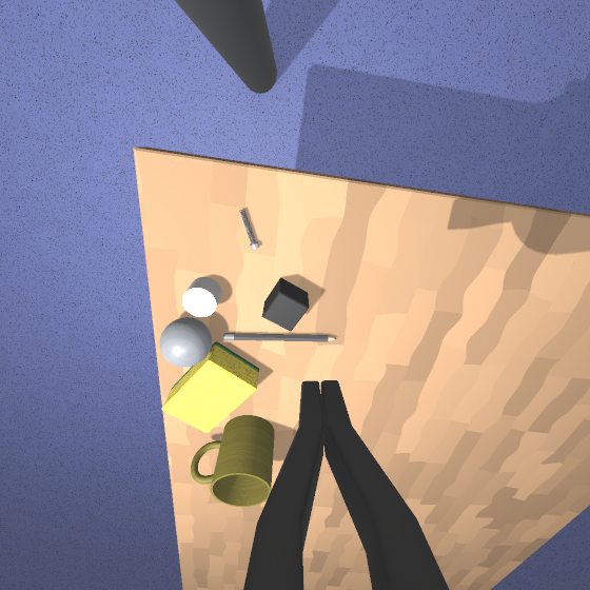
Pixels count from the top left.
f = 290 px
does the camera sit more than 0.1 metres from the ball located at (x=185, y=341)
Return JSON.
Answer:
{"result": true}
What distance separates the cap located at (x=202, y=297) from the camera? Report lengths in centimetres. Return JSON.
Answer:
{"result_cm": 30.6}
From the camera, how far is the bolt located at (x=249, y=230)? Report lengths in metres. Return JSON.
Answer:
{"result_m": 0.292}
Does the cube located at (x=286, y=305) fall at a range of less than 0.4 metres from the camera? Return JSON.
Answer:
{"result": true}
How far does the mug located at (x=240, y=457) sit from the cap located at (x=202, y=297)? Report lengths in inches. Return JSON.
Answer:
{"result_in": 8.8}
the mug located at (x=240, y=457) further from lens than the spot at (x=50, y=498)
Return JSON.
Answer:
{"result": false}
